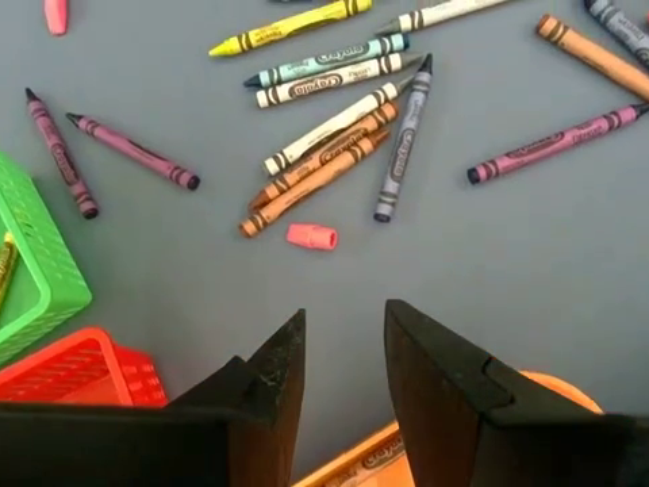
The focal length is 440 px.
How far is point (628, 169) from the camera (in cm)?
20.7
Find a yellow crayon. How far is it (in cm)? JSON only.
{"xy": [256, 35], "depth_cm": 23.8}
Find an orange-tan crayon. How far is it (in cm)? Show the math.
Pixel: (364, 148)
Edge pixels: (242, 233), (387, 131)
Size in pixels = sqrt((387 - 242)^2 + (233 - 131)^2) = 177 px
Real size ≈ 9.1 cm
Distance = focal length * real size / size in pixels = 440 * 9.1 / 177 = 22.6 cm
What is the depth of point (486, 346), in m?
0.205
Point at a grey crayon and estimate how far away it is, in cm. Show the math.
Pixel: (421, 85)
Edge pixels: (381, 222), (430, 54)
Size in pixels = sqrt((430 - 381)^2 + (222 - 54)^2) = 175 px
Real size ≈ 9.1 cm
Distance = focal length * real size / size in pixels = 440 * 9.1 / 175 = 22.9 cm
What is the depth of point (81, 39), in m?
0.262
